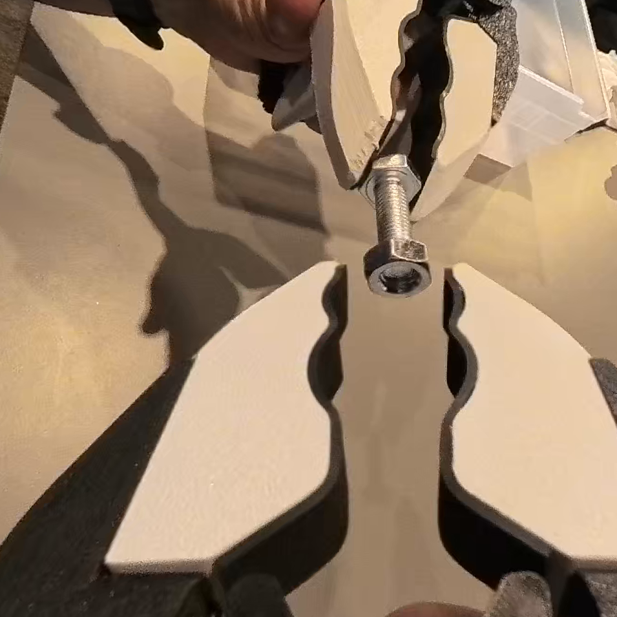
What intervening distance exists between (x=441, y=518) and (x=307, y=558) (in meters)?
0.020

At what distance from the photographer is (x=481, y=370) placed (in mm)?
87

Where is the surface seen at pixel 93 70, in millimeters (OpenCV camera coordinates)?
(-118, -138, 329)

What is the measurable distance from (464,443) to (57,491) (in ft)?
0.186

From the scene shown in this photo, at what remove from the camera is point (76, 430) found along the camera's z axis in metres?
0.262

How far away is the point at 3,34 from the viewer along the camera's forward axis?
1195mm

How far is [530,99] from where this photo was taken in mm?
375

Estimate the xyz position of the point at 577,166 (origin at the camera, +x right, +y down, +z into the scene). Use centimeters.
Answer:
(29.7, -15.5, 52.1)

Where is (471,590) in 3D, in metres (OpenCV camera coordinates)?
(0.104, 0.174, 0.308)

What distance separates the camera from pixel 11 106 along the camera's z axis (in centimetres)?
30.3

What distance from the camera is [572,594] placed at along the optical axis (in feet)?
0.194

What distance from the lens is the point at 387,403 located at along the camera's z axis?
13.02 inches

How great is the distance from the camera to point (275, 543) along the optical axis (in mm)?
69

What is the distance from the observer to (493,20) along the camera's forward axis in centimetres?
19.7
